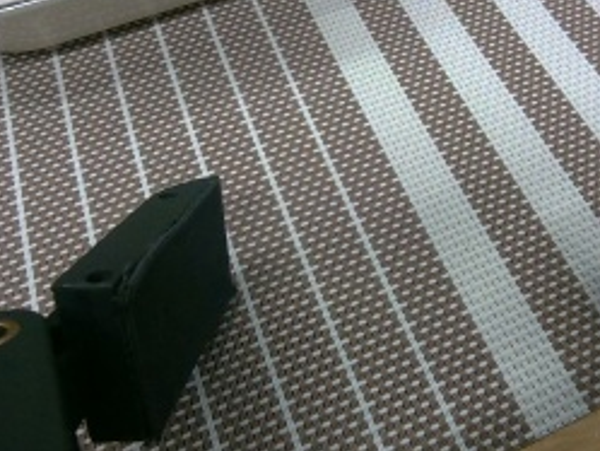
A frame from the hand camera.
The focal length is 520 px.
i need the depth for the spot at pixel (x=538, y=126)
Answer: 11.1 cm.
I need the actual distance from the spot at pixel (x=528, y=104) to the spot at pixel (x=189, y=49), not the on-screen one.
Answer: 8.4 cm.
What distance is there between the spot at pixel (x=538, y=126) and the spot at pixel (x=87, y=18)?
Answer: 10.9 cm.
